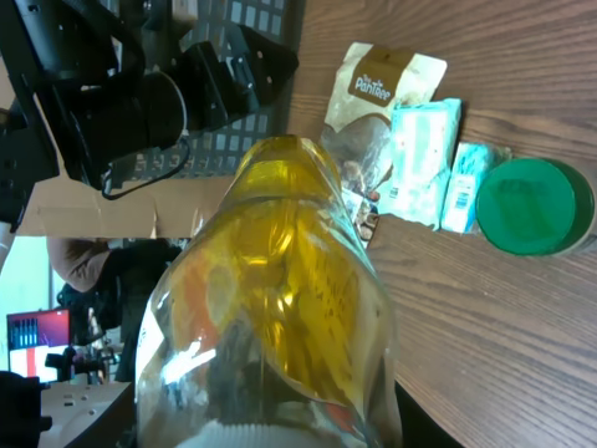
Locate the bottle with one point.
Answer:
(281,274)

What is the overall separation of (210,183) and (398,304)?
624 millimetres

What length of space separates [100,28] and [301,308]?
0.273 m

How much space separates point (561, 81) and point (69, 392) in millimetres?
520

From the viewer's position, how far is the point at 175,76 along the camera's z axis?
12.65 inches

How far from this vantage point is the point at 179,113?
0.322m

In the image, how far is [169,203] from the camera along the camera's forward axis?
99.0 cm

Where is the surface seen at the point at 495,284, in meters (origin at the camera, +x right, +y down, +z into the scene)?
(0.179, 0.055, 0.375)

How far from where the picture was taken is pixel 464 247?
40.0 centimetres

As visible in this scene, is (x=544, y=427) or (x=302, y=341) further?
(x=544, y=427)

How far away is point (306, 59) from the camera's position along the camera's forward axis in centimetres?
61.7

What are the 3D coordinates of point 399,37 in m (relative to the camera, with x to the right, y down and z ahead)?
(0.115, -0.213, 0.465)

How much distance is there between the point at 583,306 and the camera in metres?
0.317

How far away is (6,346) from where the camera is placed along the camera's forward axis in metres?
2.617

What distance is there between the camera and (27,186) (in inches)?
10.27

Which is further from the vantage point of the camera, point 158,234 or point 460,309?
point 158,234

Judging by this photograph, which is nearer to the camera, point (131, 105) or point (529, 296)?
point (131, 105)

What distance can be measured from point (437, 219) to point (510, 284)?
0.089 metres
